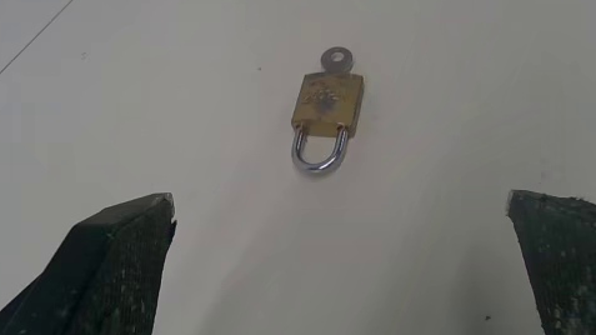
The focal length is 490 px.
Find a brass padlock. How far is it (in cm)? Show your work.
Pixel: (330, 99)
Edge pixels: (293, 115), (355, 127)
Apparent span = √((355 − 293)² + (127 − 115)²) = 63 px
Physical span ≈ 2.3 cm
Distance = focal length × physical span / apparent span = 490 × 2.3 / 63 = 17.9 cm
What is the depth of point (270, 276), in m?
0.157
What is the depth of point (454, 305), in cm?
13.2
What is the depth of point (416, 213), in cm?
15.4
